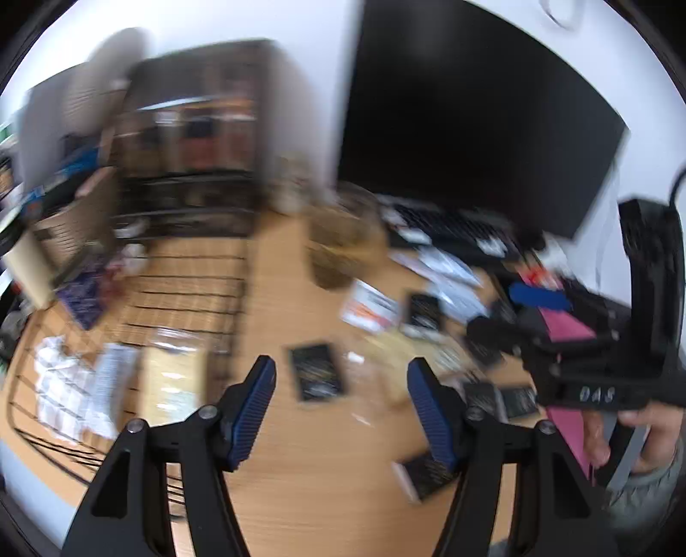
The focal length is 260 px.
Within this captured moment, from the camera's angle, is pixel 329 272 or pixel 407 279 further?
pixel 407 279

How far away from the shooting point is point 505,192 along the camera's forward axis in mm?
344

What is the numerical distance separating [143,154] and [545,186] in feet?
2.138

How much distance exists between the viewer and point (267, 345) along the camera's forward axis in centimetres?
28.2

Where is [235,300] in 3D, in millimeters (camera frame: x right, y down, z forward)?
(-134, 12, 318)

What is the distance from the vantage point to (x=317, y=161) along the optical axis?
1.504ft

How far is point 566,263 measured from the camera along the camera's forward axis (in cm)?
44.3

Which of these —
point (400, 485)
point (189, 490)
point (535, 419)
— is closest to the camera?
point (189, 490)

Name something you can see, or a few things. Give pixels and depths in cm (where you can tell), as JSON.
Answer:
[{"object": "dark glass-fronted cabinet", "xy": [202, 124]}, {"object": "clear jar", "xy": [343, 240]}, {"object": "wooden worktop", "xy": [317, 467], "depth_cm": 19.9}, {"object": "black wire basket", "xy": [189, 274]}, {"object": "white snack pack", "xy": [109, 377]}, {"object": "black monitor", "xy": [467, 112], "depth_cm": 25.9}]

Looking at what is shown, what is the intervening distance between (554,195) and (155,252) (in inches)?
27.68

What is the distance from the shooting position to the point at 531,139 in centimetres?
26.9

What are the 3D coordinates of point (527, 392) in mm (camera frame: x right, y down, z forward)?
(231, 125, 247)

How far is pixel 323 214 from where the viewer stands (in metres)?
0.262

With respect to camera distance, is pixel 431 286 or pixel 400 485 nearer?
pixel 400 485

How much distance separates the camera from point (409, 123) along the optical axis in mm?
280

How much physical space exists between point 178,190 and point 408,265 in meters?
0.380

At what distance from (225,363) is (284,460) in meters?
0.119

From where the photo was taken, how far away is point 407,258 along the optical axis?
408 mm
